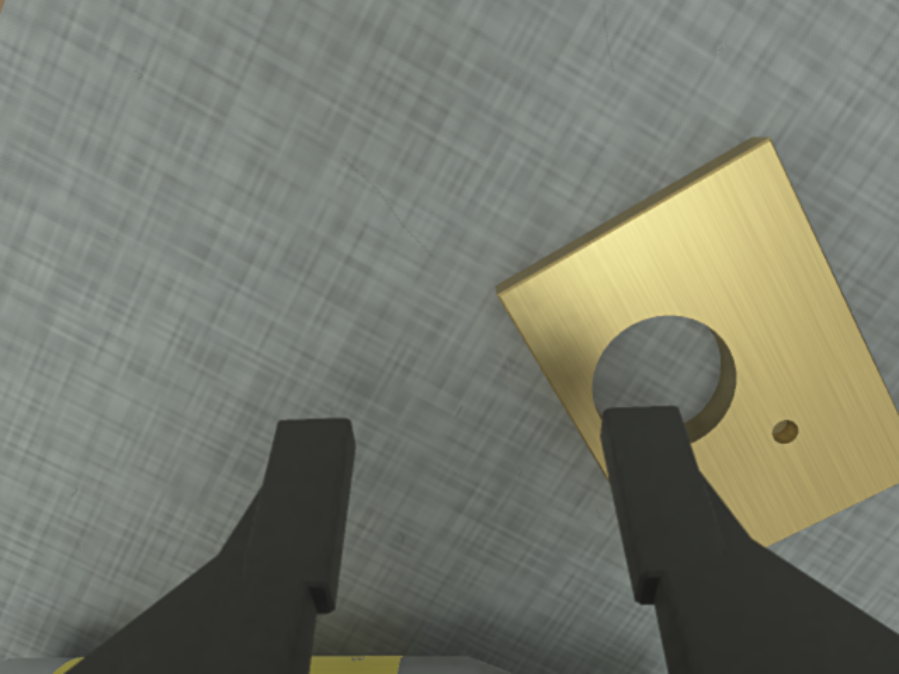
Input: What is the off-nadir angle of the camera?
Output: 16 degrees
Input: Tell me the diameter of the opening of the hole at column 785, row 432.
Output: 0.5 cm
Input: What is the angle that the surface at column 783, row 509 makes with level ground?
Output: 0 degrees
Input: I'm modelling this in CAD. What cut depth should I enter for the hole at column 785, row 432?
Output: 0.5 cm
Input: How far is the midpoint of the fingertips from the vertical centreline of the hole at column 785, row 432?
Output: 6.4 cm
